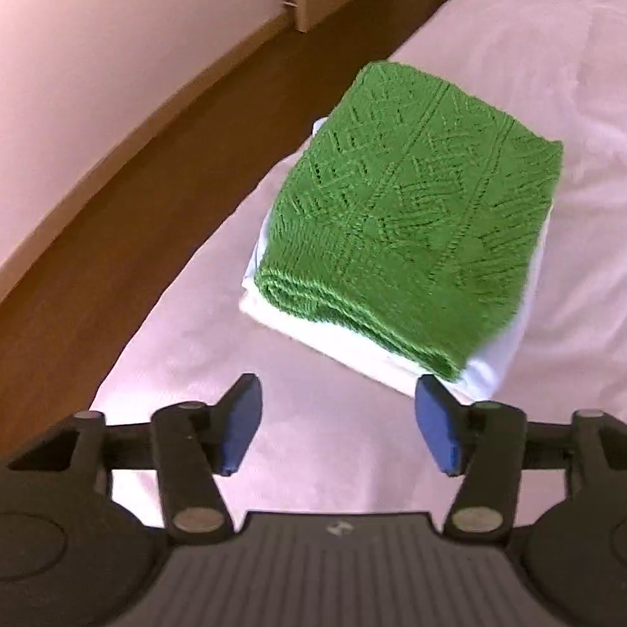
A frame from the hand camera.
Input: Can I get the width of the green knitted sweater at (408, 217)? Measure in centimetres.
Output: 20.2
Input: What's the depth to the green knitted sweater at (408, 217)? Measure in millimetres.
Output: 349
